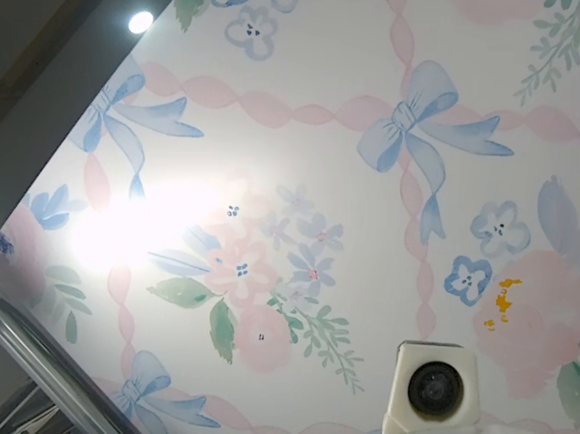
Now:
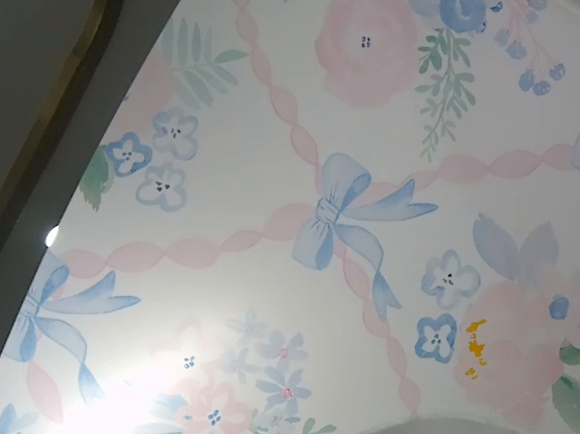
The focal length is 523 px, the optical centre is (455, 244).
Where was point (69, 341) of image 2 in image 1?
[130, 149]
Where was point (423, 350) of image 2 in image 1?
[451, 285]
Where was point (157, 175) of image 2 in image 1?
[251, 17]
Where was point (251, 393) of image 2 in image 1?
[281, 261]
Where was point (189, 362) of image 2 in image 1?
[233, 211]
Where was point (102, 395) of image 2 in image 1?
[147, 209]
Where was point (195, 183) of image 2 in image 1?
[285, 39]
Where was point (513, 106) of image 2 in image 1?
out of view
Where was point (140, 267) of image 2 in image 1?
[212, 103]
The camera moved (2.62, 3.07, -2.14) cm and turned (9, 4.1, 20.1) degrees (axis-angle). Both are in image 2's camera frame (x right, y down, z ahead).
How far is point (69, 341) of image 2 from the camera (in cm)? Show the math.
Match in image 1: (130, 149)
Lens distortion: small, but non-square pixels can throw off triangulation
Depth by eye ≈ 64.3 cm
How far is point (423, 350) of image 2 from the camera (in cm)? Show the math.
Match in image 1: (451, 285)
Lens distortion: small, but non-square pixels can throw off triangulation
Depth by eye ≈ 67.7 cm
